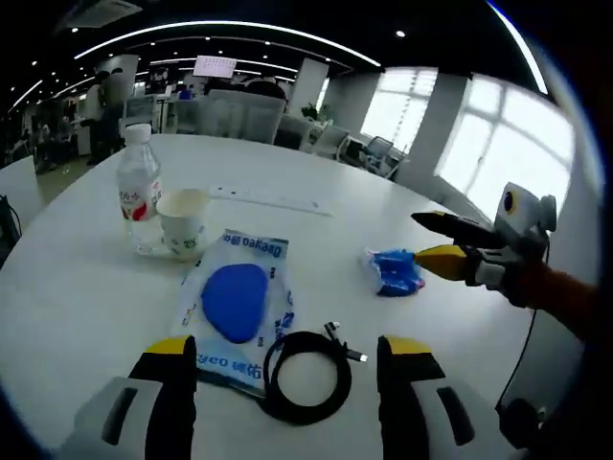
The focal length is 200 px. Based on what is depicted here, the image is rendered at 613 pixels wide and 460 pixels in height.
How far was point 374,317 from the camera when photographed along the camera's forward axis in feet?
0.834

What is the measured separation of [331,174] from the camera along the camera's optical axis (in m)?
0.601

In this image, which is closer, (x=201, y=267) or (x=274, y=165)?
(x=201, y=267)

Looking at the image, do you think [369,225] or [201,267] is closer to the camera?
[201,267]

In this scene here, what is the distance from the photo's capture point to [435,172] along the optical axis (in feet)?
6.857

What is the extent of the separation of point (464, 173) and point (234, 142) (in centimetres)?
246.4

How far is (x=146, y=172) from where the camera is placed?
0.588ft

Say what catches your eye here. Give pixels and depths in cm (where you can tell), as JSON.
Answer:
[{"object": "white desk", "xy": [77, 287]}, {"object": "water bottle", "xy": [136, 192]}, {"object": "flat wipes pack", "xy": [236, 305], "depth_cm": 22.2}, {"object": "blue tissue packet", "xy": [393, 271], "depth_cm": 32.8}, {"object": "paper cup", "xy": [182, 222], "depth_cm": 21.6}, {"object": "white power strip", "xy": [273, 199], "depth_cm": 41.5}]

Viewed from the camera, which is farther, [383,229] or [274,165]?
[274,165]

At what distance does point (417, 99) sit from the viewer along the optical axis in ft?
7.237

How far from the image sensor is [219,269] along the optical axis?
0.827ft

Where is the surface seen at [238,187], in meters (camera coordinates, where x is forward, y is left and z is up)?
(0.424, 0.137, 0.116)

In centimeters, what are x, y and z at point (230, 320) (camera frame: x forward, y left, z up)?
(20.6, 7.9, -9.0)

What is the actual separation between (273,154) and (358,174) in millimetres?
304

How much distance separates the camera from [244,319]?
0.211 m

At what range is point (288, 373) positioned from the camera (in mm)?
179

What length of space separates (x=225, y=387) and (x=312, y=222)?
1.013 ft

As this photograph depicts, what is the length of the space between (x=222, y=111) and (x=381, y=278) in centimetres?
112.1
